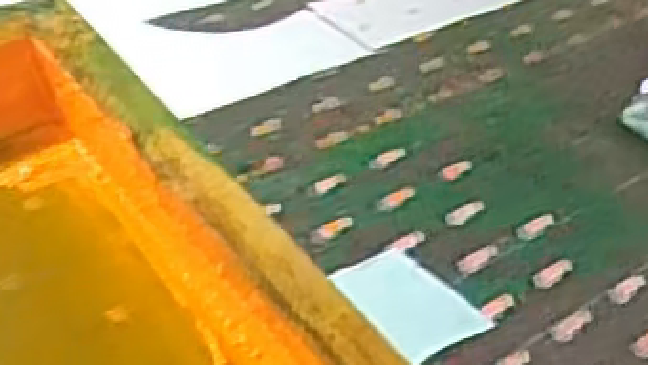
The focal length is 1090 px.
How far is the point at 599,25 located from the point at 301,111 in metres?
0.426

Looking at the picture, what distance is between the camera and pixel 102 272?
0.636 m

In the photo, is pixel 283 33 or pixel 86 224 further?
pixel 283 33

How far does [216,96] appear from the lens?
1.133 meters

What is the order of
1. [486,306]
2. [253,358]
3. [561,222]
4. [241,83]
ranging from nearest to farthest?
[253,358] < [486,306] < [561,222] < [241,83]

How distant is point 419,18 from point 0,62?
65.3cm

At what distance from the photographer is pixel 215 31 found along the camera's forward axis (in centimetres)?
121.6

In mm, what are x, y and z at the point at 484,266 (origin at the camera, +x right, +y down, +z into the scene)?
(133, 70, 899)

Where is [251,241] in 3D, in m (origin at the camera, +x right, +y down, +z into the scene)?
(-0.040, 0.033, 0.603)

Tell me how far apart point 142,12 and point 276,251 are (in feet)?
2.253

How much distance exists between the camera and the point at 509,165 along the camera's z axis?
1033mm

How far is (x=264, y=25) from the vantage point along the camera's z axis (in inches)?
48.61

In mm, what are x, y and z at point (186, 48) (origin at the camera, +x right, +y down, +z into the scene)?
(-148, -144, 1185)

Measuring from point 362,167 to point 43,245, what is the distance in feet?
1.350

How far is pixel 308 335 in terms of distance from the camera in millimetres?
558

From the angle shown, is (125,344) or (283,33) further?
(283,33)

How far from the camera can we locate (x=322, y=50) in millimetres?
1204

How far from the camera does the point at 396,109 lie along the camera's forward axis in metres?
1.087

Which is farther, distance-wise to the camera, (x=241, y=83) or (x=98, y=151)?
(x=241, y=83)

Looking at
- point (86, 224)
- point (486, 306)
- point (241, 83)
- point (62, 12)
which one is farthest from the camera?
point (241, 83)

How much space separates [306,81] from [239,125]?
0.397 feet

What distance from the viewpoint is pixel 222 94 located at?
1137 mm

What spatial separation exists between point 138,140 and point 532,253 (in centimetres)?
39.7
